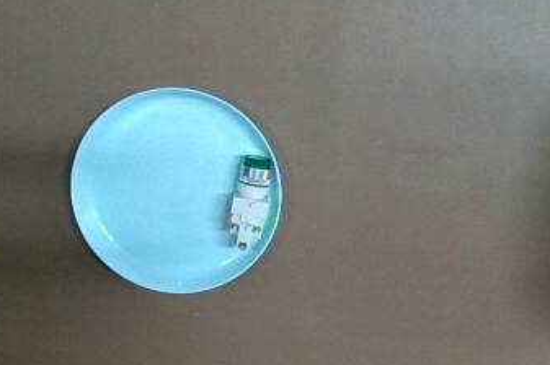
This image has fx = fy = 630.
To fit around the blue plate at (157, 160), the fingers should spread 18 centimeters.
